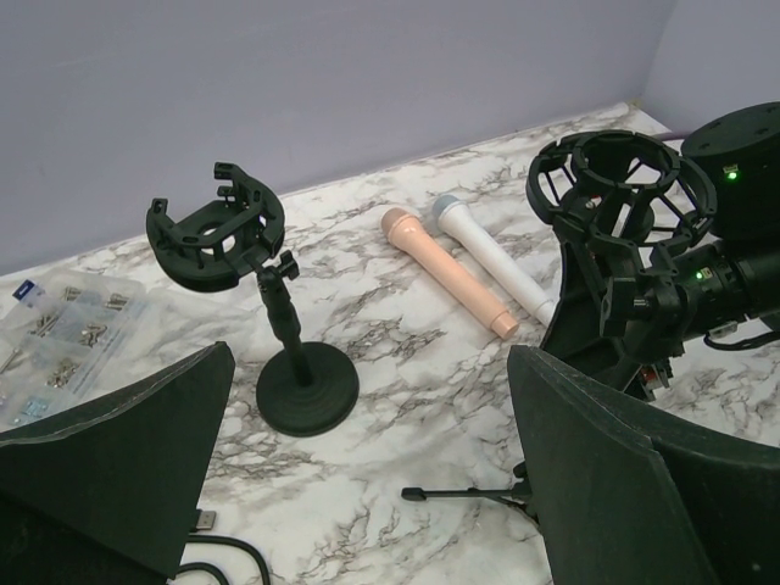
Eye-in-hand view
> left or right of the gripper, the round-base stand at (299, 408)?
Left
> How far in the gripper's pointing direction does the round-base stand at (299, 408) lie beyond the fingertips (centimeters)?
14.4 cm
